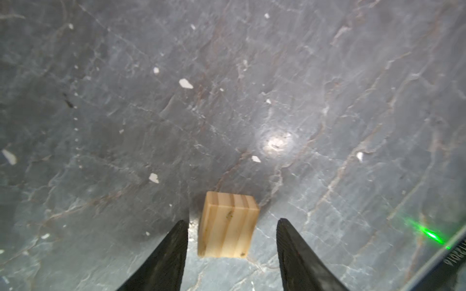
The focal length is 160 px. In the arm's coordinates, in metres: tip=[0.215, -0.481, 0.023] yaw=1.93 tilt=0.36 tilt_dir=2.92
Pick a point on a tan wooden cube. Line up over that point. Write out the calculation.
Tan wooden cube: pixel (228, 224)
Where the gripper would land: (231, 232)
Gap right in the picture: about -0.003 m
Gap up in the picture: about 0.007 m
Picture right, in the arm's axes = (cos(yaw), sin(yaw)) = (cos(1.93), sin(1.93)) = (-0.352, 0.936)
Picture up, in the arm's axes = (-sin(yaw), cos(yaw)) = (-0.936, -0.352)
Move = gap right * picture right + gap up * picture up = -0.003 * (-0.352, 0.936) + 0.007 * (-0.936, -0.352) = (-0.005, -0.005) m
New position = tip + move = (0.215, -0.481) + (-0.005, -0.005) = (0.210, -0.486) m
Length of the move = sqrt((-0.005)^2 + (-0.005)^2) = 0.007 m
Lined up before moving (within 0.02 m)? 0.007 < 0.02, so yes
